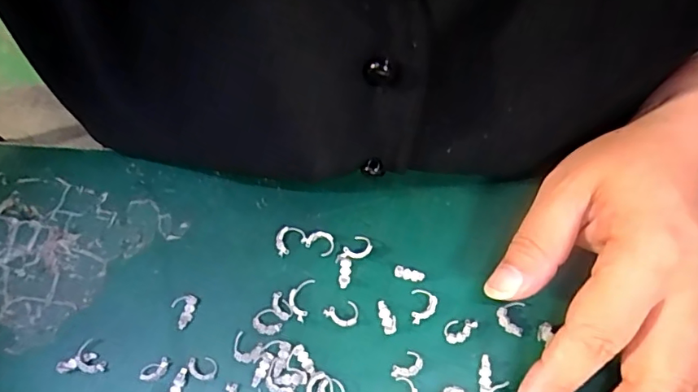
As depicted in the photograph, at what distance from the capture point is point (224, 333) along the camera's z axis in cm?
22.7

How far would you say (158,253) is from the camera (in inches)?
9.56

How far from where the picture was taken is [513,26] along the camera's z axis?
192 millimetres

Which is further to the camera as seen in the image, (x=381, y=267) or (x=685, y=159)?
(x=381, y=267)

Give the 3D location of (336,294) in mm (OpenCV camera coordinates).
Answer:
(-6, 45, 231)

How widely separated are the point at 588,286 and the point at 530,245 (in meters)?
0.027

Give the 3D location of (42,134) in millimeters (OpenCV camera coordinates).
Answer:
(-671, -135, 1124)

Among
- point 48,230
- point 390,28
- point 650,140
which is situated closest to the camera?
point 390,28

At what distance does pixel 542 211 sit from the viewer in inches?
8.26

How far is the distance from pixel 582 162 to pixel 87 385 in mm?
228

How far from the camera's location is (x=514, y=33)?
193 millimetres

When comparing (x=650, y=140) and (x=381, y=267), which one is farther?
(x=381, y=267)

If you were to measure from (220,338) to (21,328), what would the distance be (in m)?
0.091

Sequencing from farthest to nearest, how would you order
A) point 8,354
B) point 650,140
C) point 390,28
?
point 8,354, point 650,140, point 390,28

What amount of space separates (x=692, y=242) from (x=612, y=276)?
0.028 metres

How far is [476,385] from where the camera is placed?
0.702 feet

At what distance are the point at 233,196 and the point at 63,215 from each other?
0.084 metres

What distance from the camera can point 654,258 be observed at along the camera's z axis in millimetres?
175

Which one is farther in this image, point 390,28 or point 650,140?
point 650,140

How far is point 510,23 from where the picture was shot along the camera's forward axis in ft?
0.629

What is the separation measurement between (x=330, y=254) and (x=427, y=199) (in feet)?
0.177

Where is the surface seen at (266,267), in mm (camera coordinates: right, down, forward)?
(-38, 33, 238)

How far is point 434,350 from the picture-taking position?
0.220 m
